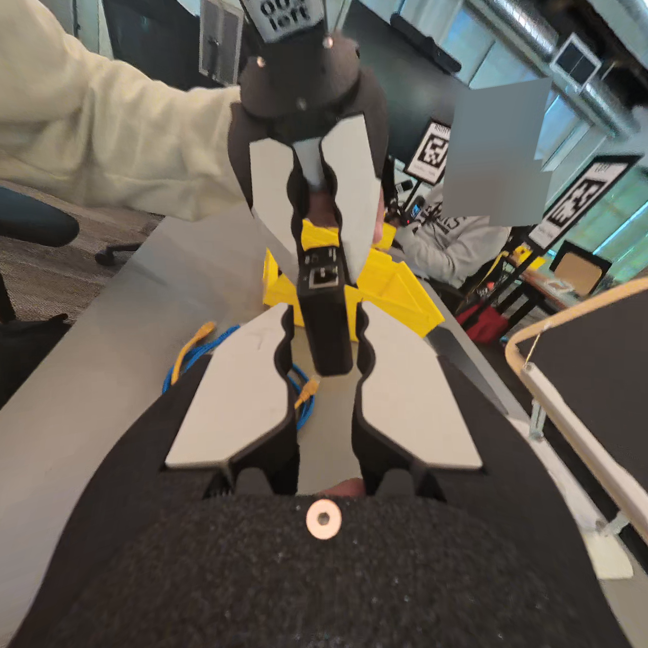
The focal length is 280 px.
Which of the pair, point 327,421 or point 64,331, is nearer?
point 327,421

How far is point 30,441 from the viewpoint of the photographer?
0.212 metres

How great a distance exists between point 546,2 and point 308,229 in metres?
5.603

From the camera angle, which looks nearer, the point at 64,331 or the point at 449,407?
the point at 449,407

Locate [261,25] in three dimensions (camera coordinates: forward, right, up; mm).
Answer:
(159, -35, 168)

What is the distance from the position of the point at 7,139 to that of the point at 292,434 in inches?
15.00

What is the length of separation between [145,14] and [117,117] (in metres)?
1.186

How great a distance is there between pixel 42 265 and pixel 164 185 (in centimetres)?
131.5

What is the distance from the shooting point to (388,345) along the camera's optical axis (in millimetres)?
98

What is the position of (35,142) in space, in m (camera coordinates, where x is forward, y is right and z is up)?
(0.264, -0.266, 0.168)

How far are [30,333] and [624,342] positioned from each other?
0.749 m

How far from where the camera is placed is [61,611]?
0.139 ft

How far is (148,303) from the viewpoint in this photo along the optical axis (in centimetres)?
35.9

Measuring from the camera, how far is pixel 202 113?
25.8 cm

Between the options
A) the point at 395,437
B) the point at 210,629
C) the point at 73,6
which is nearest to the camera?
the point at 210,629

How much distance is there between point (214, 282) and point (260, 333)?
0.385m

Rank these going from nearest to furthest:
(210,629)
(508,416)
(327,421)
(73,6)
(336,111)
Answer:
(210,629) → (336,111) → (327,421) → (508,416) → (73,6)

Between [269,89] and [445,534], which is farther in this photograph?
[269,89]

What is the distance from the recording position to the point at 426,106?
3.255 m

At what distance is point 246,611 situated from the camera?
39 millimetres

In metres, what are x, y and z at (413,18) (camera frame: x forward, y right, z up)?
(3.719, 1.195, 4.058)

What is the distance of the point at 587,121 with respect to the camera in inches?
183.69

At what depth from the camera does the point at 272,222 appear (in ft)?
0.510
